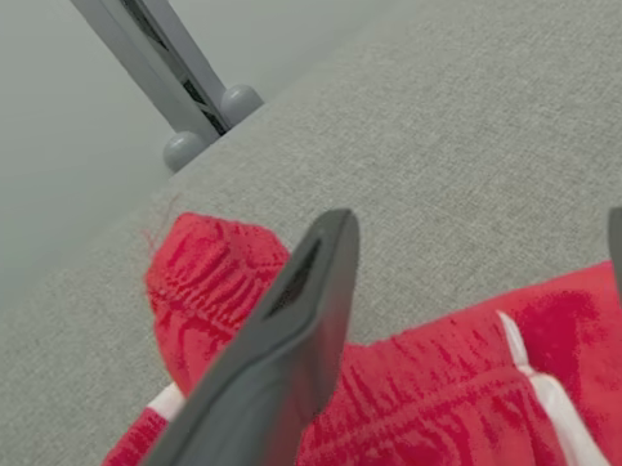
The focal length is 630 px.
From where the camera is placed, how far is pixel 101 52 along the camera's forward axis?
57.9cm

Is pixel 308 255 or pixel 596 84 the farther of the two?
pixel 596 84

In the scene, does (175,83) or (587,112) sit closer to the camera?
(587,112)

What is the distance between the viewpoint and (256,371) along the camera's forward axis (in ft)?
0.261

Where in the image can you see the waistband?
(215, 272)

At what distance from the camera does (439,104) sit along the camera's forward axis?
0.284 metres

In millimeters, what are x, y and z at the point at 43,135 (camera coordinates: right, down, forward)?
(-207, -80, 579)

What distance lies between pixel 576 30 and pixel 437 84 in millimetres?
72

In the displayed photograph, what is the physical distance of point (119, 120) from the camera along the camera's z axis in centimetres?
60.7

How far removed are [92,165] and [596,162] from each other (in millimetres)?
486

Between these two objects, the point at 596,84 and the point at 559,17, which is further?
the point at 559,17

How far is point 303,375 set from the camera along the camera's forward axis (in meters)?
0.084

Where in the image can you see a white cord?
(577, 465)

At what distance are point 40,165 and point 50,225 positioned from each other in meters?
0.054

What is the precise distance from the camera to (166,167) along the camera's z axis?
0.647 m

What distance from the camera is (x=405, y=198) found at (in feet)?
0.823

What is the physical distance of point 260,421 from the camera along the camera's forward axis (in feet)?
0.249

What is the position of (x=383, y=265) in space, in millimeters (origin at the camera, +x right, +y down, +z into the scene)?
(26, 12, 232)

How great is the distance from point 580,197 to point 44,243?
1.665 ft
